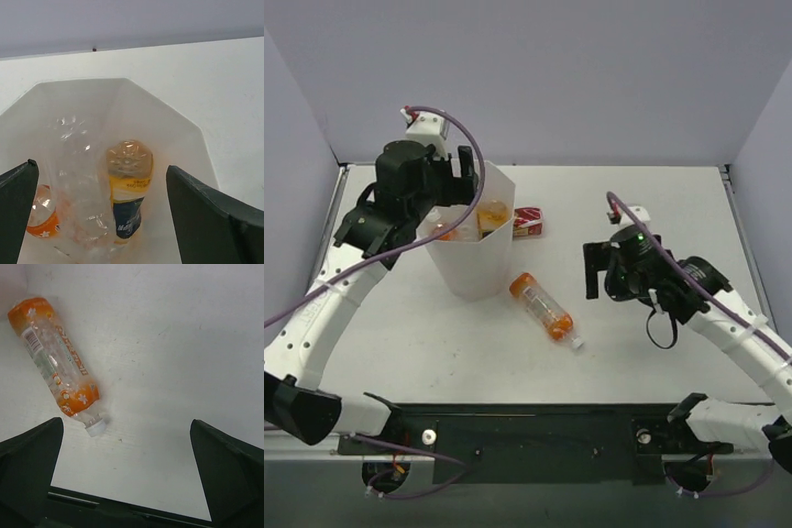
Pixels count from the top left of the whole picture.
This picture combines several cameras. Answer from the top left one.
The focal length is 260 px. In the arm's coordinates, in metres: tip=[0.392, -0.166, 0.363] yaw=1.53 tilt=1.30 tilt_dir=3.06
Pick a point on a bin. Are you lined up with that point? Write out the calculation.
Bin: at (0, 125)
Where the gripper would land if lowered vertically: (84, 225)
Error right in the picture ≈ -0.084 m
Error up in the picture ≈ 0.057 m
Picture right, in the arm's axes = (cos(yaw), sin(yaw)) = (cos(1.53), sin(1.53)) = (0.041, 0.999)
Picture up, in the arm's axes = (-sin(yaw), cos(yaw)) = (-0.999, 0.041)
Move = error right · picture right + error up · picture up = -0.084 · (0.041, 0.999) + 0.057 · (-0.999, 0.041) = (-0.060, -0.082) m
Goal = tip + move = (0.392, -0.166) + (-0.060, -0.082) = (0.332, -0.248) m
Length of the move = √((-0.060)² + (-0.082)²) = 0.102 m
Lined up (within 0.02 m)? 0.102 ≥ 0.02, so no
